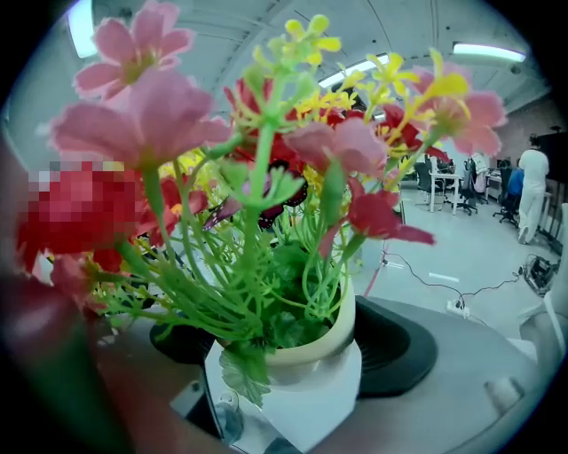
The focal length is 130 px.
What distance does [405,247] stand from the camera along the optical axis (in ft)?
4.062

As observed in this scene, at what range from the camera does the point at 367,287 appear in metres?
0.951

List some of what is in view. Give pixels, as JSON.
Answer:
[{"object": "pot", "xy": [323, 347]}]

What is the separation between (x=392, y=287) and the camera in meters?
0.860

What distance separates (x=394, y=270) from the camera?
40.04 inches
